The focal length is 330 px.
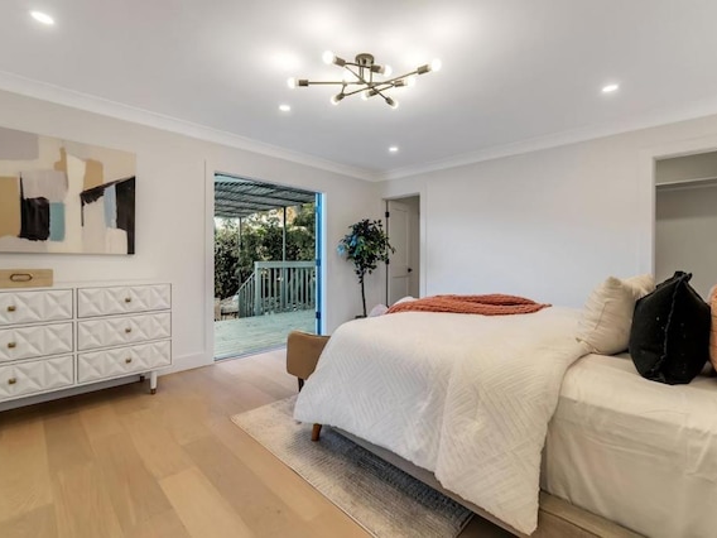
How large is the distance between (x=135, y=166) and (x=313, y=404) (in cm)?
270

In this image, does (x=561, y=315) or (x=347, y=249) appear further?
(x=347, y=249)

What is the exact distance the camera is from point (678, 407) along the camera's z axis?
1051 mm

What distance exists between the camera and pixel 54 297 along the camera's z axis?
7.54 feet

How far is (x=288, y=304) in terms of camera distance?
22.1 feet

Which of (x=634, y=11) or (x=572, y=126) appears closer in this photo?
(x=634, y=11)

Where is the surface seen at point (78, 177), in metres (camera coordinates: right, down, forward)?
(-2.31, -0.76, 2.71)

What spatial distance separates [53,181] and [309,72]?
2197 millimetres

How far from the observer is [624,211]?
333 cm

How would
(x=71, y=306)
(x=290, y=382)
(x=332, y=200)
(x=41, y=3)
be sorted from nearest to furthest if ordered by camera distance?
(x=41, y=3) → (x=71, y=306) → (x=290, y=382) → (x=332, y=200)

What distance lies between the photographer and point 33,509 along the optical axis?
59.2 inches

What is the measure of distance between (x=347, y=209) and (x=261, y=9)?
10.7 ft

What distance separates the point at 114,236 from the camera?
9.48ft

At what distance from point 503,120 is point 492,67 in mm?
1059

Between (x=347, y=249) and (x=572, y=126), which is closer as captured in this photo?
(x=572, y=126)

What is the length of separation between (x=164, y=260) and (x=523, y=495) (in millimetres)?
3342

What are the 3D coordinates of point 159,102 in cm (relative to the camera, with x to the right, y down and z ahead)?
(-173, -144, 286)

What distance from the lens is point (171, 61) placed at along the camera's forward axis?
7.36ft

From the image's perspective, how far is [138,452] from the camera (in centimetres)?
196

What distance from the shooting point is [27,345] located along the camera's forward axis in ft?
7.18

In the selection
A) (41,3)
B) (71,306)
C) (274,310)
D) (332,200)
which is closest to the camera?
(41,3)

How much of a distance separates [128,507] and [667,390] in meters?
2.25

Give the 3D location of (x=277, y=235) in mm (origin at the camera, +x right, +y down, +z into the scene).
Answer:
(-1735, -708, 7037)
